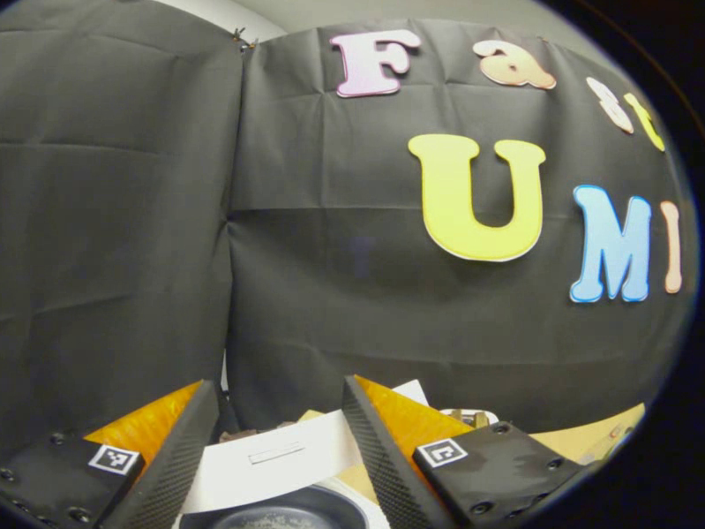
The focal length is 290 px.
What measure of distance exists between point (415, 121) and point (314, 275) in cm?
53.2

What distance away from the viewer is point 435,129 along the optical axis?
62.3 centimetres

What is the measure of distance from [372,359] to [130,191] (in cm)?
76.8

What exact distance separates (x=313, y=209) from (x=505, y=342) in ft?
2.027

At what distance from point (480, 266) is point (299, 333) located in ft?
1.632

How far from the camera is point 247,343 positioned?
78.1 centimetres

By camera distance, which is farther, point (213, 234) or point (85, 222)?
point (213, 234)

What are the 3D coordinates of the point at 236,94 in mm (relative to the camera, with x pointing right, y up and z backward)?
(-360, 689, -758)

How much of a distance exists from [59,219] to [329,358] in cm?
75.9

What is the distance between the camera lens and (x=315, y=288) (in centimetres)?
71.1

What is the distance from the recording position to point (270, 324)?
75.1 cm

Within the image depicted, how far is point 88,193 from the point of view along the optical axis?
38.3 cm

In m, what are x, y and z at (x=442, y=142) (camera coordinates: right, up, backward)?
(0.241, 0.327, -0.611)

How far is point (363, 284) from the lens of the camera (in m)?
0.680

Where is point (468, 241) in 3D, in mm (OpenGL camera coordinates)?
(267, 56, -602)

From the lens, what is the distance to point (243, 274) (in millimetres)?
768

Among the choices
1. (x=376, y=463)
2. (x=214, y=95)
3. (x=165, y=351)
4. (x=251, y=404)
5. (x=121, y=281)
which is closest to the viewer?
(x=376, y=463)

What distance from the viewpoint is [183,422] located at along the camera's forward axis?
3.32 inches

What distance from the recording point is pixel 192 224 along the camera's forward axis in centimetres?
66.9

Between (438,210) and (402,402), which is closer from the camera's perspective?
(402,402)

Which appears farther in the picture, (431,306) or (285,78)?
(285,78)

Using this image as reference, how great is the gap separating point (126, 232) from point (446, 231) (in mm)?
740

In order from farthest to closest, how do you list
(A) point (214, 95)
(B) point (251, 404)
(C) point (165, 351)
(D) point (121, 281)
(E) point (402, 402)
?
(B) point (251, 404)
(A) point (214, 95)
(C) point (165, 351)
(D) point (121, 281)
(E) point (402, 402)
